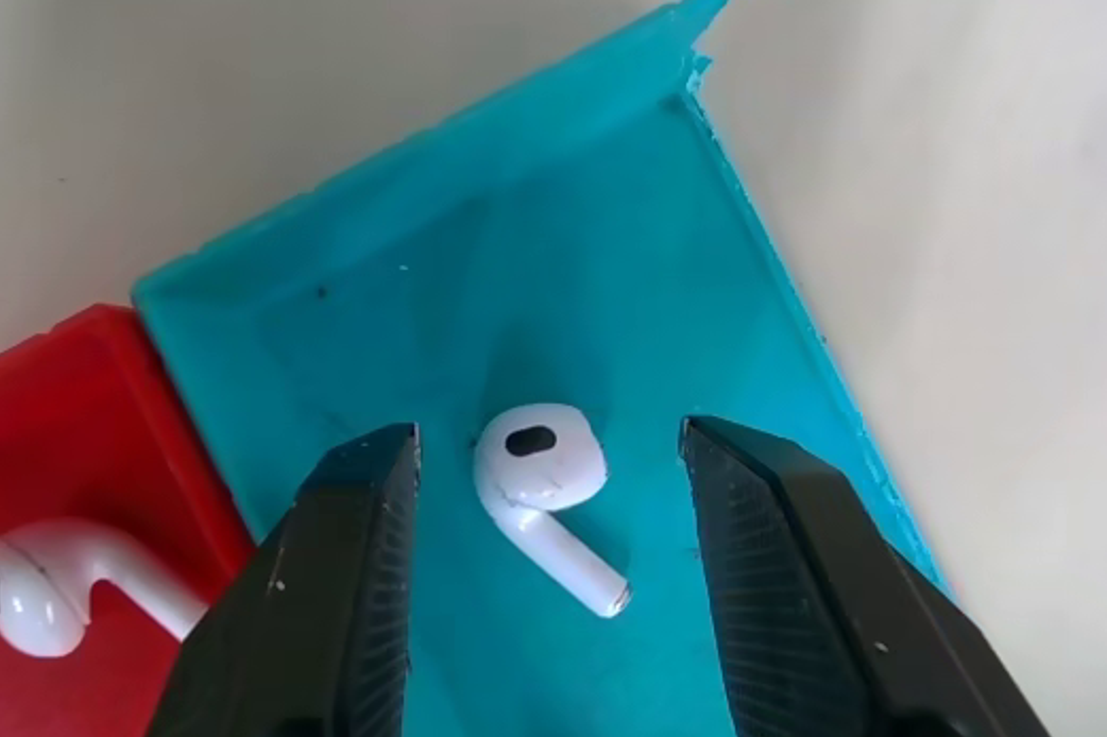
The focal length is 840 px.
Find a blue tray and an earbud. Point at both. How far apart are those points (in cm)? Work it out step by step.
Blue tray: pixel (693, 315), depth ≈ 12.7 cm
Earbud: pixel (545, 481), depth ≈ 12.0 cm
Gap across the image ≈ 3.3 cm
Depth gap = 12.7 - 12.0 = 0.7 cm
Straight-line distance = sqrt(gap across the image^2 + depth gap^2) = sqrt(3.3^2 + 0.7^2) = 3.4 cm
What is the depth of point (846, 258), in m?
0.132
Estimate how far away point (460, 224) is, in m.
0.128
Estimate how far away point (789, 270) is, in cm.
13.2
